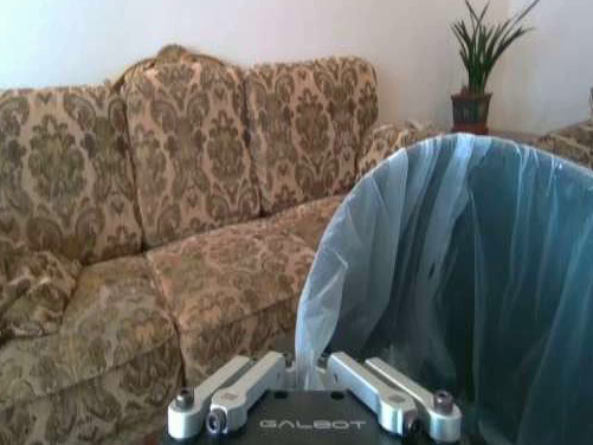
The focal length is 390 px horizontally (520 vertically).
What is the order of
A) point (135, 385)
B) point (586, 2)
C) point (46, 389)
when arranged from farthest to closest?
point (586, 2)
point (135, 385)
point (46, 389)

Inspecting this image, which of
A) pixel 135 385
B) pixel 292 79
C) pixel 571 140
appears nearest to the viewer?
pixel 135 385

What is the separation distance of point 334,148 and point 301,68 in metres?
0.339

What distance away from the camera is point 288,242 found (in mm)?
1472

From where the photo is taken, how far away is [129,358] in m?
1.000

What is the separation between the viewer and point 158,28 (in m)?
1.766

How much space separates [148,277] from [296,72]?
39.43 inches

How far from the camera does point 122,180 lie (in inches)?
59.15

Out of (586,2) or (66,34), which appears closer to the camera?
(66,34)

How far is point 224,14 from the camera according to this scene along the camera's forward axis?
190.8 cm

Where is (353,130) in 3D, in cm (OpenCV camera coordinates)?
(28.9, -35.8, 199.8)

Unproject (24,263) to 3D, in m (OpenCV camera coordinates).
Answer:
(-0.829, 0.093, 1.126)

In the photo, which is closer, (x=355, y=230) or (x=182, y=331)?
(x=355, y=230)

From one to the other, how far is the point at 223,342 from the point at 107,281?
0.489 m

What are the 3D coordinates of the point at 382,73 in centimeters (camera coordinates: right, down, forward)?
(54.5, -71.2, 246.2)

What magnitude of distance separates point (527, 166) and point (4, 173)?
61.88 inches

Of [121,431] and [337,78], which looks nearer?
[121,431]

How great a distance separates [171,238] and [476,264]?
4.807ft

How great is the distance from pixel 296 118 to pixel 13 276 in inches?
47.98

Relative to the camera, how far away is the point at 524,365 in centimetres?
27.5

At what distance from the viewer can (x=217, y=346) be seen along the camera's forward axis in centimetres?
110.5

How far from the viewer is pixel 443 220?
0.890ft

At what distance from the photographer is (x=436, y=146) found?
26.1 cm
